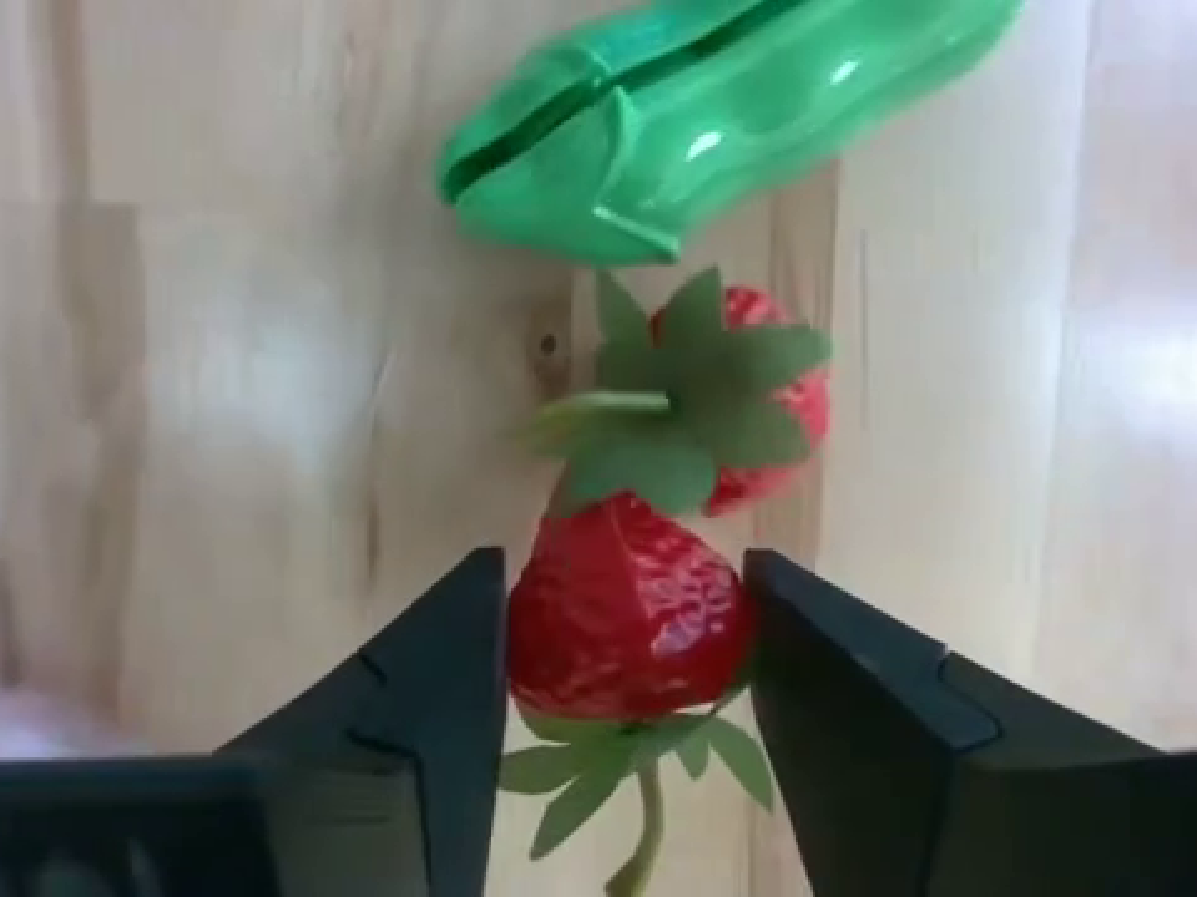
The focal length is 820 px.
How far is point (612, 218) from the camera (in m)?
0.108
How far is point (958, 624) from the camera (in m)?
0.150
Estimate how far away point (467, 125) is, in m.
0.108
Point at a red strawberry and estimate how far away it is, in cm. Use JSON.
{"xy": [629, 601], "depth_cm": 9.2}
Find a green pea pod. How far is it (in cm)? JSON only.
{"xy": [689, 98], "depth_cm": 10.6}
